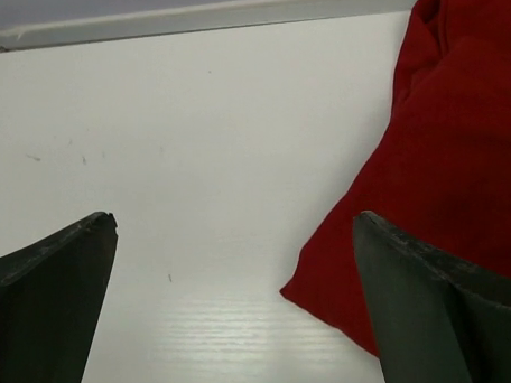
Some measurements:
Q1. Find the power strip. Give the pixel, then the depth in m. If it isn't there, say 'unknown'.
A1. unknown

